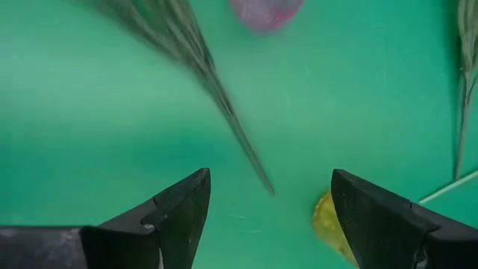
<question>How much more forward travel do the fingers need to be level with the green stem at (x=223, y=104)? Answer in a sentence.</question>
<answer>That'd be 12.6 cm.</answer>
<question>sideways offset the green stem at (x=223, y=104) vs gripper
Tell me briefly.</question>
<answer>From here, 2.7 cm left.</answer>
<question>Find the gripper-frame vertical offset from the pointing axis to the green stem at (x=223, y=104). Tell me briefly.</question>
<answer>0.6 cm up in the wrist view.</answer>
